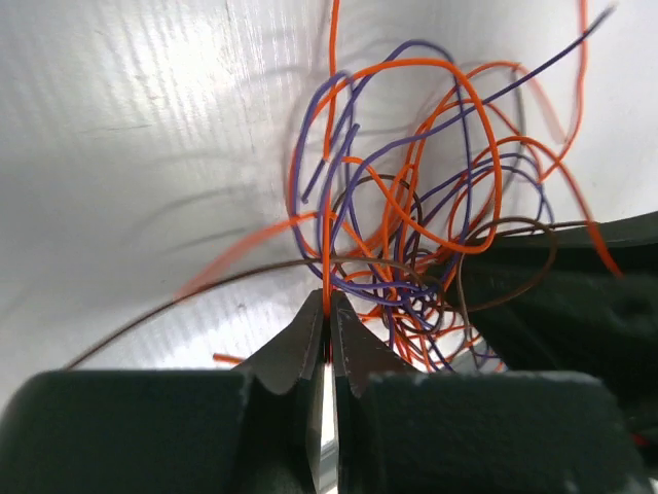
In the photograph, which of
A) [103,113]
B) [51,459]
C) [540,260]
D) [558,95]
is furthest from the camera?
[558,95]

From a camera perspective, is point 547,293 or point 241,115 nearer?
point 241,115

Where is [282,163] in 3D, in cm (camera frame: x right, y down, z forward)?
(-1.2, -3.2, 13.5)

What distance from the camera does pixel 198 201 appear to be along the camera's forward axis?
0.125 metres

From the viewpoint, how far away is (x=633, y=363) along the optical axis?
0.120 metres

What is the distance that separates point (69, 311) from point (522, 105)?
205 millimetres

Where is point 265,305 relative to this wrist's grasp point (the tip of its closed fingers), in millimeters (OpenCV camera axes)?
(-18, 1, 4)

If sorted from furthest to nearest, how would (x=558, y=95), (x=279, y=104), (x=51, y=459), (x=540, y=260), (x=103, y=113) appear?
(x=558, y=95), (x=540, y=260), (x=279, y=104), (x=103, y=113), (x=51, y=459)

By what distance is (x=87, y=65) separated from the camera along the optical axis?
9.8 cm

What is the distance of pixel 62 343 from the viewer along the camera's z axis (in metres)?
0.120

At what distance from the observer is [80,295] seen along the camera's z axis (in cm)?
11.8

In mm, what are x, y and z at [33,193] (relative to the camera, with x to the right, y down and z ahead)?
(-72, -17, 102)

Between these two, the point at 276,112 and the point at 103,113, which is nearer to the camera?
the point at 103,113

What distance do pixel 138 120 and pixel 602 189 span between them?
289 mm

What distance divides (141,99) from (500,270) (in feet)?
0.467

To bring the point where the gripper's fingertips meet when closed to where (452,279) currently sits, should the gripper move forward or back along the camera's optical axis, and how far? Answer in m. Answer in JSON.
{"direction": "forward", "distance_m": 0.030}

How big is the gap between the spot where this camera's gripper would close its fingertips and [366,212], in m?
0.044

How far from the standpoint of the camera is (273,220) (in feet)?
0.463

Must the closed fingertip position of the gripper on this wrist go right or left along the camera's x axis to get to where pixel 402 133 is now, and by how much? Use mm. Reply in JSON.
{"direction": "right", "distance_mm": 35}

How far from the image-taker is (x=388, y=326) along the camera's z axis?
0.615ft

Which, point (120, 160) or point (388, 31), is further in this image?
point (388, 31)

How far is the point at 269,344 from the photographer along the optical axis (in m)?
0.095

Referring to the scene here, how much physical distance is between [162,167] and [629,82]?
27.0cm

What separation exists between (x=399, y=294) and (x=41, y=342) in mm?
131

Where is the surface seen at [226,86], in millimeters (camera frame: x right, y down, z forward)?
(-26, -50, 117)

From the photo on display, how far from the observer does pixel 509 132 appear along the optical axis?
0.190 metres

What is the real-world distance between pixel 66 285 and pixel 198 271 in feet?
0.122
